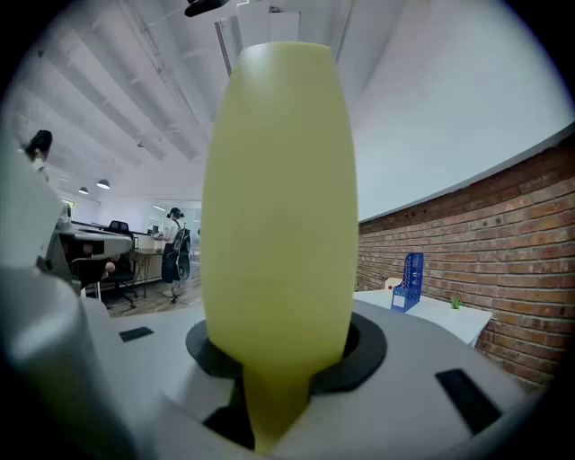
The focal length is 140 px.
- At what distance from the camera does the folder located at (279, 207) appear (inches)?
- 1.9 in.
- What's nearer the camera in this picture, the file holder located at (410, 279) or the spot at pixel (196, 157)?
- The file holder located at (410, 279).
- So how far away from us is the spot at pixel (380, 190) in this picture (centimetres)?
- 113.5 cm.
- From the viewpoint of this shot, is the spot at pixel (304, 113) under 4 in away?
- Yes.
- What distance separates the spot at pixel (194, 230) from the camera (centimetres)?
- 495.3 cm.
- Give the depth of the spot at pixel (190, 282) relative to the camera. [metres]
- 2.858 m.
